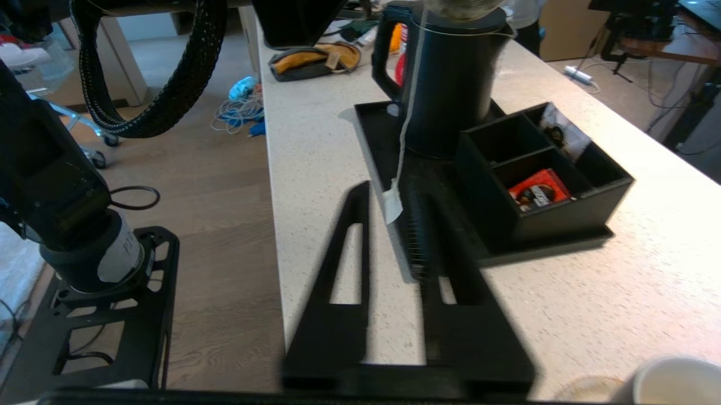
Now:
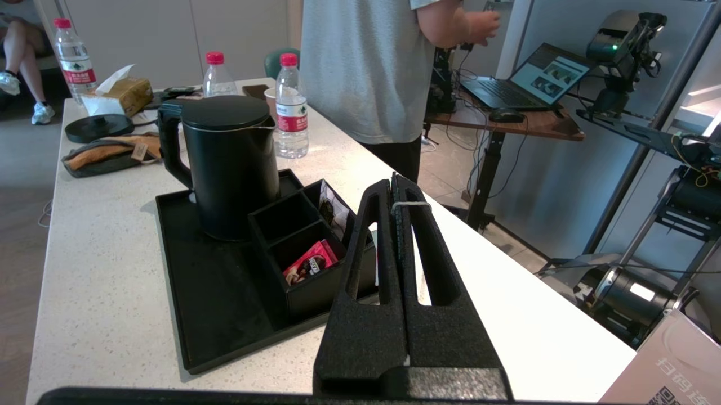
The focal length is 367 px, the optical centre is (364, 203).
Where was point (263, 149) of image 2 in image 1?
[491, 61]
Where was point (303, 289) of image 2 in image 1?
[539, 217]
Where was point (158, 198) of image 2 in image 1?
[356, 106]
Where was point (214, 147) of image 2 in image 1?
[445, 53]
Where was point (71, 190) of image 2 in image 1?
[277, 93]
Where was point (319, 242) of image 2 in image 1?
[544, 170]
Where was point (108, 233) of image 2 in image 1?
[315, 135]
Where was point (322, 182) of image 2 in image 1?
[548, 106]
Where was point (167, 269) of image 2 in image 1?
[373, 176]
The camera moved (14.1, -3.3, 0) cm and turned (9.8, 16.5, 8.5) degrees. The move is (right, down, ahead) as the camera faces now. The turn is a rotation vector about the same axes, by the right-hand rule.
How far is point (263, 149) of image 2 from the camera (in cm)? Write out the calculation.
Match in image 1: (491, 61)
Lens distortion: small
With the camera's turn undone = (491, 61) rotated by (-9.8, -16.5, -8.5) degrees = (362, 126)
Shift in x = 362 − 263 = 99 px
Pixels from centre = 362 − 364 = -2 px
Depth = (focal length × move right − pixels from centre × move ahead) / shift = (367 × 14.1 − (-2) × 0) / 99 = (5174.7 − 0) / 99 = 5174.7 / 99 = 52.3 cm
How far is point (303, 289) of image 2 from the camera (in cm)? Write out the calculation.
Match in image 1: (539, 217)
Lens distortion: small
With the camera's turn undone = (539, 217) rotated by (-9.8, -16.5, -8.5) degrees = (428, 260)
Shift in x = 428 − 303 = 125 px
Pixels from centre = 428 − 364 = 64 px
Depth = (focal length × move right − pixels from centre × move ahead) / shift = (367 × 14.1 − 64 × 0) / 125 = (5174.7 − 0) / 125 = 5174.7 / 125 = 41.4 cm
